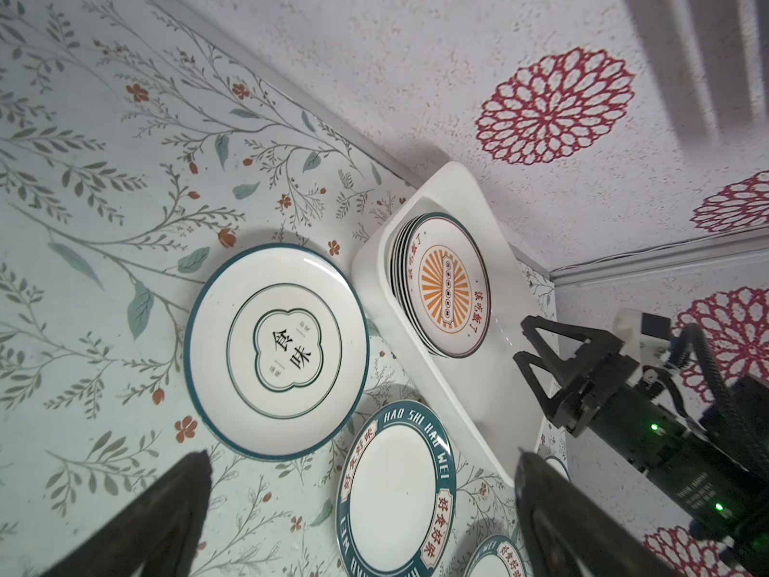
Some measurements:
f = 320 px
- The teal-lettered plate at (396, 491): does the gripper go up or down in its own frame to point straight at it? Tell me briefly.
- It's down in the gripper's frame.
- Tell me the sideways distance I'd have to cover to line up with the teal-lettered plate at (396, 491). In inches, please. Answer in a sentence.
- The side offset from the fingertips to the teal-lettered plate at (396, 491) works out to 1.3 in to the right.
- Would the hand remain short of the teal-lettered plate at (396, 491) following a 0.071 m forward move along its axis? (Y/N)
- Y.
